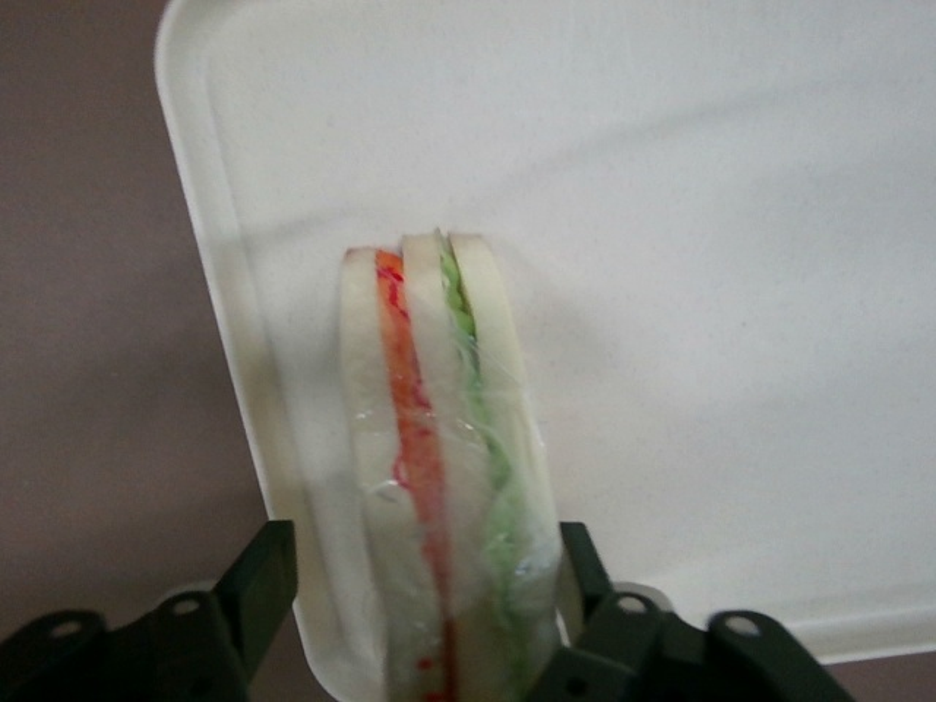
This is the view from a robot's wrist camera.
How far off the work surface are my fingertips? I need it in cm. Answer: To bring its tips level with the work surface, the hand must descend 4.6 centimetres.
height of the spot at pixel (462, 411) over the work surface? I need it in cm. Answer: Relative to the work surface, the height of the spot at pixel (462, 411) is 6.5 centimetres.
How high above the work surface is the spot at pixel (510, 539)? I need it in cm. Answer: Relative to the work surface, the height of the spot at pixel (510, 539) is 7.4 centimetres.
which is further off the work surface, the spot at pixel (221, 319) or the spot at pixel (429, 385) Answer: Of the spot at pixel (221, 319) and the spot at pixel (429, 385), the spot at pixel (429, 385) is higher.
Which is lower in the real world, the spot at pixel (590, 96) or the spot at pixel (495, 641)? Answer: The one that's lower is the spot at pixel (590, 96).
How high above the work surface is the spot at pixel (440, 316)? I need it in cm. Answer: The spot at pixel (440, 316) is 5.4 centimetres above the work surface.
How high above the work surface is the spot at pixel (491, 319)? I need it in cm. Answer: The spot at pixel (491, 319) is 5.0 centimetres above the work surface.
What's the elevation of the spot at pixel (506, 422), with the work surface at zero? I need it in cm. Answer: Relative to the work surface, the height of the spot at pixel (506, 422) is 6.4 centimetres.
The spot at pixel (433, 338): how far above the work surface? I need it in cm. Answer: Relative to the work surface, the height of the spot at pixel (433, 338) is 5.7 centimetres.
